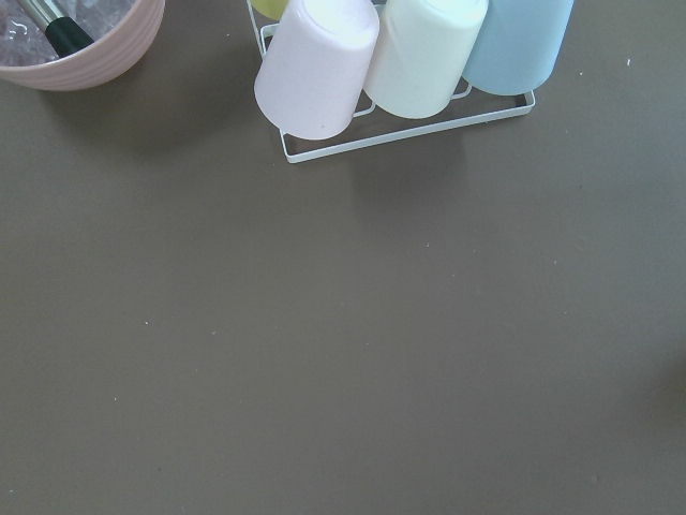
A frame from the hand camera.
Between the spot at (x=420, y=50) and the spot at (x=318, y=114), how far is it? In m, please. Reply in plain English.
Close to 0.077 m.

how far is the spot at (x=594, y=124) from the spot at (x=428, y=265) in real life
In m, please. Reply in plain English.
~0.201 m

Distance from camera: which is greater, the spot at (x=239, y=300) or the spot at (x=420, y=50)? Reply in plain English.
The more distant is the spot at (x=239, y=300).

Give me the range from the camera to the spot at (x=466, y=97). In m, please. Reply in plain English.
0.458 m, roughly.

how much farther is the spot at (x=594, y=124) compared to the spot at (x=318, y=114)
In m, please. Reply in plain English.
0.114 m behind.

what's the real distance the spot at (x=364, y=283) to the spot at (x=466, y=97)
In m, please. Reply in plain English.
Around 0.197 m.

